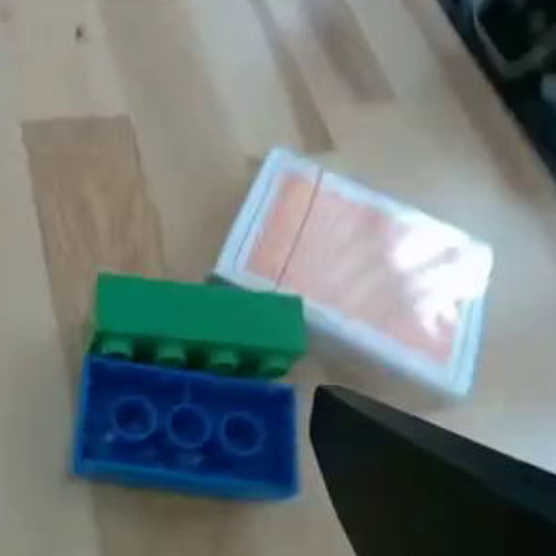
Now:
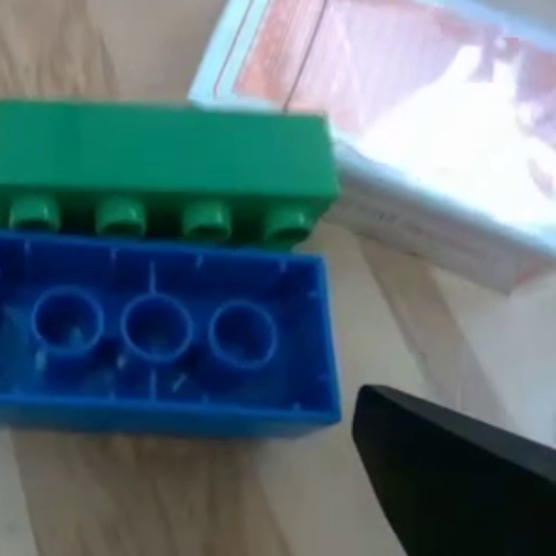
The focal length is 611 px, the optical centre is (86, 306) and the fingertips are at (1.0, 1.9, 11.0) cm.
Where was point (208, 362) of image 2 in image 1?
[219, 449]
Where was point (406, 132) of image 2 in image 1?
[357, 303]
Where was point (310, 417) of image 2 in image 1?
[282, 490]
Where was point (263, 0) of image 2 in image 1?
[268, 204]
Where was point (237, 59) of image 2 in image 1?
[249, 244]
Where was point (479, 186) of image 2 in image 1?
[401, 346]
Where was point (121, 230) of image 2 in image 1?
[170, 361]
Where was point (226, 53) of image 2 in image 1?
[241, 240]
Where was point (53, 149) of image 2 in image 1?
[132, 309]
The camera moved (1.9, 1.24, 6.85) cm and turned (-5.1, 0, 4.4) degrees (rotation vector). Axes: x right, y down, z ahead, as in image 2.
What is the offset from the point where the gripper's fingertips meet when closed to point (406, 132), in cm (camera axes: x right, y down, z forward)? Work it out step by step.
In image 1: (357, 303)
Lens distortion: small
Corrected for the turn = (357, 303) rotated by (5.1, 0, -4.4) degrees = (355, 228)
Shift in y = 228 - 132 = 96 px
Pixels from centre = 228 - 306 = -78 px
Depth = (focal length × move down - pixels from centre × move ahead) / shift = (611 × 1.24 - (-78) × 6.85) / 96 = (757.64 - (-534.3)) / 96 = 1291.94 / 96 = 13.5 cm
Right of the camera = (x - centre x) × depth / focal length = (406 - 86) × 13.5 / 611 = 7.1 cm
Down from the camera = (y - centre y) × depth / focal length = (132 - 306) × 13.5 / 611 = -3.8 cm
Offset = (right, down, depth) - fingertips = (7.1, -3.8, 13.5) - (1.0, 1.9, 11.0) = (6.1, -5.7, 2.5) cm
Between the fingers? no
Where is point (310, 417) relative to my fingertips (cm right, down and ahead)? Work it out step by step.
In image 1: (282, 490)
Lens distortion: small
Corrected for the turn = (282, 490) rotated by (5.1, 0, -4.4) degrees = (289, 417)
Shift in x = 289 - 310 = -21 px
Pixels from centre = 289 - 86 = 203 px
Depth = (focal length × move right - pixels from centre × move ahead) / shift = (611 × 1.9 - 203 × 6.85) / (-21) = (1160.9 - 1390.55) / (-21) = -229.65 / (-21) = 10.9 cm
Right of the camera = (x - centre x) × depth / focal length = (310 - 86) × 10.9 / 611 = 4.0 cm
Down from the camera = (y - centre y) × depth / focal length = (417 - 306) × 10.9 / 611 = 2.0 cm
Offset = (right, down, depth) - fingertips = (4.0, 2.0, 10.9) - (1.0, 1.9, 11.0) = (3.0, 0.1, -0.1) cm
Between the fingers? maybe
